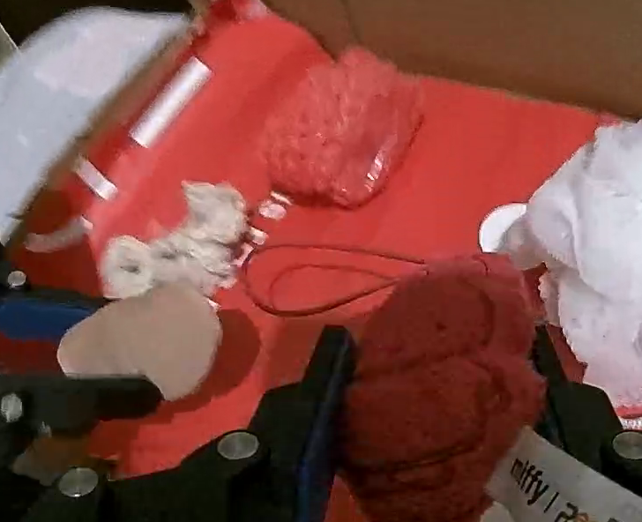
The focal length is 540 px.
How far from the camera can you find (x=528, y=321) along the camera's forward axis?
10.1cm

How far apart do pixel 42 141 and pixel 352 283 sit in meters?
0.33

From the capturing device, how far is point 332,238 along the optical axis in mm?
250

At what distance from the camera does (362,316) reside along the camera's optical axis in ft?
0.73

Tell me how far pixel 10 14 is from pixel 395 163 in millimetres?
1250

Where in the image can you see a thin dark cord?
(330,285)

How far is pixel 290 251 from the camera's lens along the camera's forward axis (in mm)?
256

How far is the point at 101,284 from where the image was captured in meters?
0.27

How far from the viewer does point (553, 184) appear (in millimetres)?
166

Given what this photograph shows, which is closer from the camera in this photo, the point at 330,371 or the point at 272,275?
the point at 330,371

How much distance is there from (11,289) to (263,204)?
14.1cm

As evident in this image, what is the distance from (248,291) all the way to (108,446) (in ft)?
0.32

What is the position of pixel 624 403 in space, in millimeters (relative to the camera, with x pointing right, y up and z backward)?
(97, -50, -155)

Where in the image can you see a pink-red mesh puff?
(343, 139)

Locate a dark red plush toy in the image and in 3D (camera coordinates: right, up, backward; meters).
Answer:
(440, 399), at (0.020, -0.024, -0.091)

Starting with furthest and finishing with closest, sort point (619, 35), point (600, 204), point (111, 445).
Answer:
point (111, 445) > point (619, 35) > point (600, 204)

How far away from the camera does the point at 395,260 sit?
0.23 meters

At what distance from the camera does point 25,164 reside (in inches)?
16.18

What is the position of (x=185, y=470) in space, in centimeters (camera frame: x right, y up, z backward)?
(-2.2, -3.3, -8.0)

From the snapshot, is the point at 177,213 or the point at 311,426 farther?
the point at 177,213

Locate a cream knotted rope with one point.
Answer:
(171,249)
